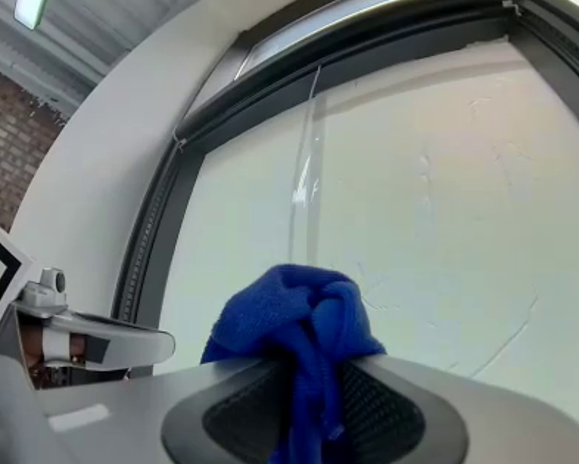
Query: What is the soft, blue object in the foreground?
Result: It is a piece of blue cloth.
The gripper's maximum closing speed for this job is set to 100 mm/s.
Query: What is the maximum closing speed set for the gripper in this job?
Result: 100 mm/s.
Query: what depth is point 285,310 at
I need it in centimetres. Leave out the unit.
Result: 9.0
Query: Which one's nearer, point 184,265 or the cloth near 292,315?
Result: cloth near 292,315
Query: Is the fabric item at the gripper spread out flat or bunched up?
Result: The fabric item is bunched up.
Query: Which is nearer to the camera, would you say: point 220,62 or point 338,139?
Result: point 338,139
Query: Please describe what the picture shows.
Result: The picture shows a blue cloth held by a gripper in front of a large, pale panel with a dark frame, with a brick wall and a corrugated ceiling visible at the upper left.
